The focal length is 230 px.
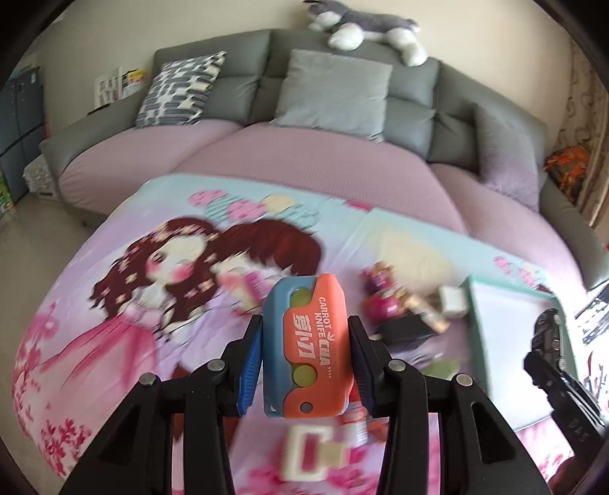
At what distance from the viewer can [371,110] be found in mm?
676

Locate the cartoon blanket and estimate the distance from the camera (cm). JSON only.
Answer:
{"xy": [113, 304], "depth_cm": 21.7}

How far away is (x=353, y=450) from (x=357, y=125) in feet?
2.776

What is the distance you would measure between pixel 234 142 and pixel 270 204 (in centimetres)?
37.2

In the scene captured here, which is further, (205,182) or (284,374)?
(205,182)

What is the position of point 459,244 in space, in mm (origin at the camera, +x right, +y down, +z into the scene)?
(302, -35, 378)

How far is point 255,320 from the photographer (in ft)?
0.350

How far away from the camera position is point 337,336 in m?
0.098

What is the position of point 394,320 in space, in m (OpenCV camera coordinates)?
(0.093, 0.059, 0.221)

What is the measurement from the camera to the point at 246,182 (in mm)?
438

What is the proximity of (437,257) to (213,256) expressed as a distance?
1.119ft

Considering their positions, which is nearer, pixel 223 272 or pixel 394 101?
pixel 223 272

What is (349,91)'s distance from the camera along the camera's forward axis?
655mm

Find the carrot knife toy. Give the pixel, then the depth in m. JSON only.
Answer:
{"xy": [307, 344], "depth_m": 0.096}

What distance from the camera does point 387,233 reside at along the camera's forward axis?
0.363 m

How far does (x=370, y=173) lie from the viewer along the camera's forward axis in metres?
0.530

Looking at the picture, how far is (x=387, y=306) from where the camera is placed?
0.232 metres

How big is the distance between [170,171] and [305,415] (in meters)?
0.638

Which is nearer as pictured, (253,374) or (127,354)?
(253,374)
